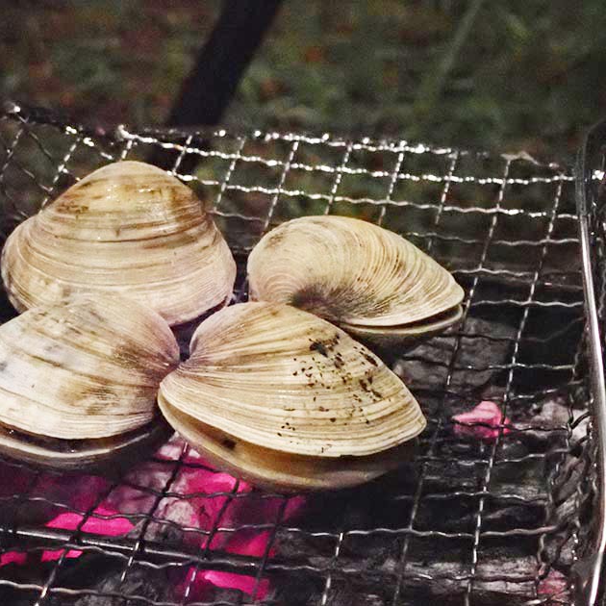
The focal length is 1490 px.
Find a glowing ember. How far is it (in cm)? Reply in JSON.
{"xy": [482, 422], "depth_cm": 55.6}
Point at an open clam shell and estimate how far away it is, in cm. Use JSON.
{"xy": [289, 400], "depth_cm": 48.4}
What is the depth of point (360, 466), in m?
0.48
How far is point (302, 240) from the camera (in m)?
0.54
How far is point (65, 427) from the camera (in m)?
0.49
